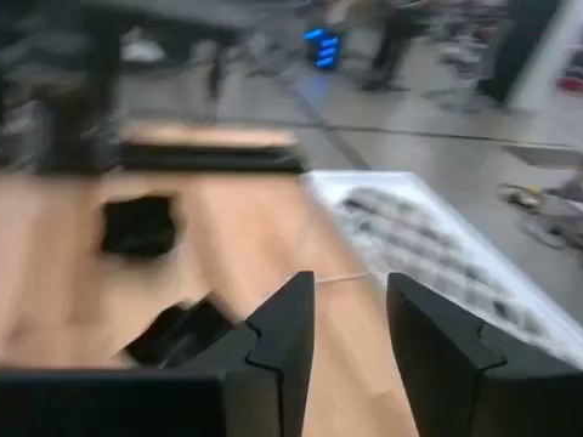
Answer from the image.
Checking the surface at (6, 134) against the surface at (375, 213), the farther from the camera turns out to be the surface at (6, 134).
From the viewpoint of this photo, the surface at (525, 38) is 183.9 inches away.
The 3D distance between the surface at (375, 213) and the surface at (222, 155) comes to 14.7 inches.
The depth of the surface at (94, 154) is 22.9 inches.
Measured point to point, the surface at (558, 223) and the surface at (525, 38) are 119.9 inches apart.
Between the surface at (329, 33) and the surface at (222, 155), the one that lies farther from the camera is the surface at (329, 33).
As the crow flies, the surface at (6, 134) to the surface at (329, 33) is 178.8 inches.
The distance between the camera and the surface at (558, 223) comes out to 111.0 inches.
